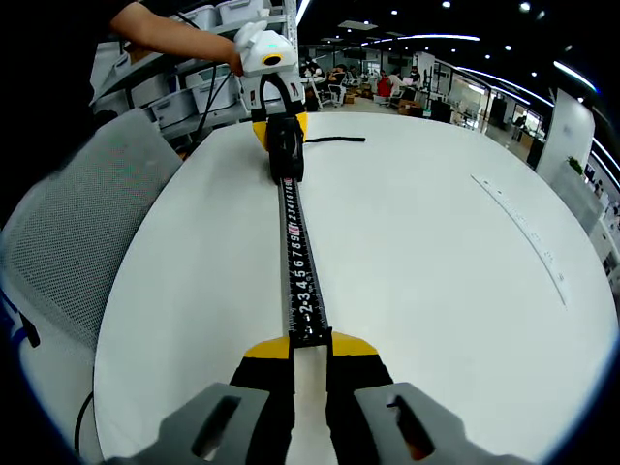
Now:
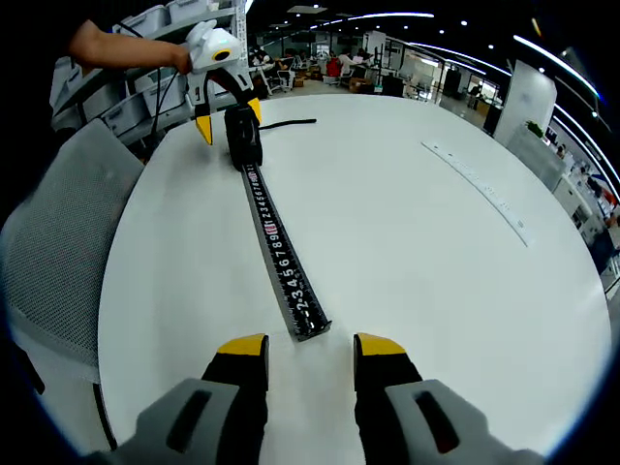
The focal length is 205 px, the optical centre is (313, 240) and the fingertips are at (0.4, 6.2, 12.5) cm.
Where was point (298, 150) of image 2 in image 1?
[343, 167]
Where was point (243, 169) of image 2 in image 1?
[280, 181]
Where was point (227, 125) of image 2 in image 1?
[268, 134]
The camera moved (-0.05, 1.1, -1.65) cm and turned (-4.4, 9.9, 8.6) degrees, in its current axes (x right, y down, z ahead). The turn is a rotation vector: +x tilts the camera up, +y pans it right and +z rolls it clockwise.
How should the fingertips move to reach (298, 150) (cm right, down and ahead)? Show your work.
In image 1: (343, 167)
Lens distortion: small
Corrected for the turn = (343, 167) rotated by (4.4, -9.9, -8.6) degrees = (295, 148)
Parallax in x = 295 − 298 = -3 px, too small to triangulate
Estimated depth ≈ 29.9 cm
Right of the camera ≈ -2.2 cm
Down from the camera ≈ -14.0 cm
Offset = (right, down, depth) − fingertips = (-2.2, -14.0, 29.9) − (0.4, 6.2, 12.5) = (-2.6, -20.2, 17.4) cm
Is that point where the fingertips would close? no
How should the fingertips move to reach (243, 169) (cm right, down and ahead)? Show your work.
In image 1: (280, 181)
Lens distortion: too large to triangulate
Estimated depth ≈ 25.2 cm
Right of the camera ≈ -9.3 cm
Down from the camera ≈ -9.5 cm
Offset = (right, down, depth) − fingertips = (-9.3, -9.5, 25.2) − (0.4, 6.2, 12.5) = (-9.7, -15.7, 12.7) cm
Is that point where the fingertips would close? no
